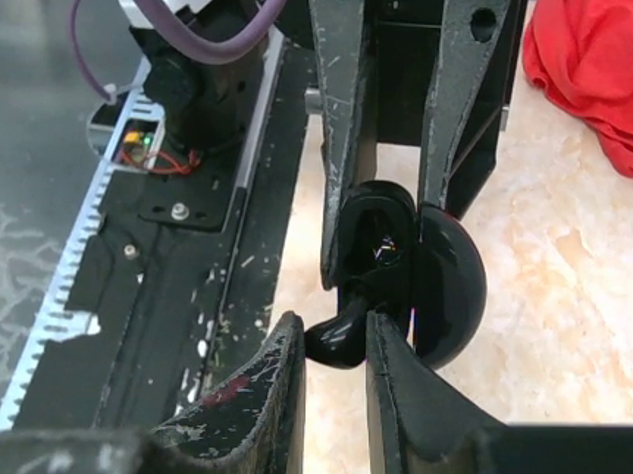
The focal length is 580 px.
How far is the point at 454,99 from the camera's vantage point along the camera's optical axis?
0.163 meters

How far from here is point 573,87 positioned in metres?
0.531

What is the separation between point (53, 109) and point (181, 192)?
157 mm

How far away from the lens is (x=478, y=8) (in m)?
0.159

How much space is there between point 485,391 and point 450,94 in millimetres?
308

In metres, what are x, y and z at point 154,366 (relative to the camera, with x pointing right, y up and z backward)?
(-0.116, -0.093, -0.421)

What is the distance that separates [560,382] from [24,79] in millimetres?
541

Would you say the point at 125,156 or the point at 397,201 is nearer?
the point at 397,201

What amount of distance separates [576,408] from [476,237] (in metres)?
0.157

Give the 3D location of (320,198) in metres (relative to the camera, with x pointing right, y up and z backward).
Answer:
(0.005, 0.033, -0.500)

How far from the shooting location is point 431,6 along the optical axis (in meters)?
0.185

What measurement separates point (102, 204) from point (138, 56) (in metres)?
0.177

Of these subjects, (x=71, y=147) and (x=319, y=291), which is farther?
(x=71, y=147)

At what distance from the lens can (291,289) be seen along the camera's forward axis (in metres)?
0.456

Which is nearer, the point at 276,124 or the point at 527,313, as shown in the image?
the point at 527,313

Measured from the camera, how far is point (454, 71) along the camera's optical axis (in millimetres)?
163

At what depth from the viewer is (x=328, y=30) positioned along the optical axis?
0.172 meters

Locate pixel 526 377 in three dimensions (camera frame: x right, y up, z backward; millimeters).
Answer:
(158, -106, -420)

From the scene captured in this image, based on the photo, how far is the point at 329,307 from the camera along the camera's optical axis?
449mm

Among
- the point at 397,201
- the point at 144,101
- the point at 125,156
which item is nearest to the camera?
the point at 397,201

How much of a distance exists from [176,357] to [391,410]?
35.9cm

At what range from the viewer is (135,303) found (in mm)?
443

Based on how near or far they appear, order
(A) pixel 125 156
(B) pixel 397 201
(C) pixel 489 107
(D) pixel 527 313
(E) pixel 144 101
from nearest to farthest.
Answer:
(B) pixel 397 201 < (C) pixel 489 107 < (D) pixel 527 313 < (A) pixel 125 156 < (E) pixel 144 101
